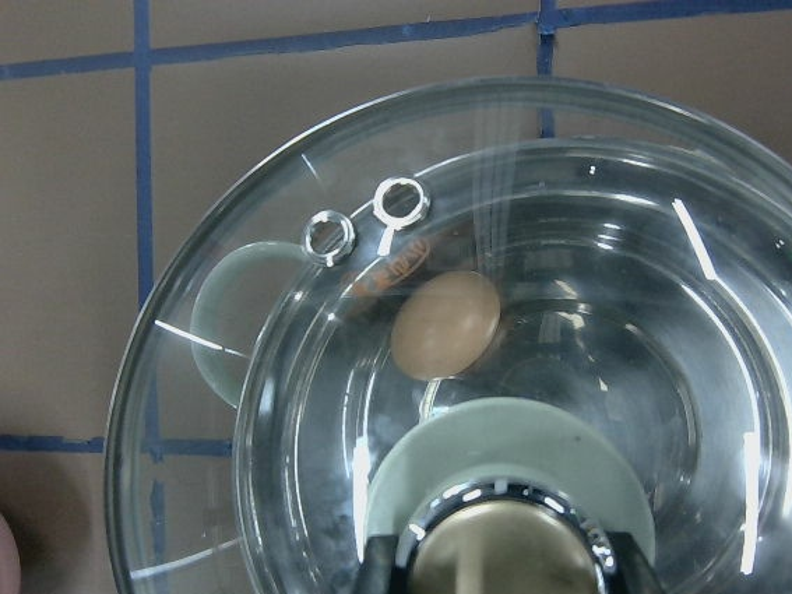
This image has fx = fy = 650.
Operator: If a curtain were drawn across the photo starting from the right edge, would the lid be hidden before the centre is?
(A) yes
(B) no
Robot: (A) yes
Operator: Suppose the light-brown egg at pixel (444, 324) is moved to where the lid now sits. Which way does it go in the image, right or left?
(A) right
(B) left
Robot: (A) right
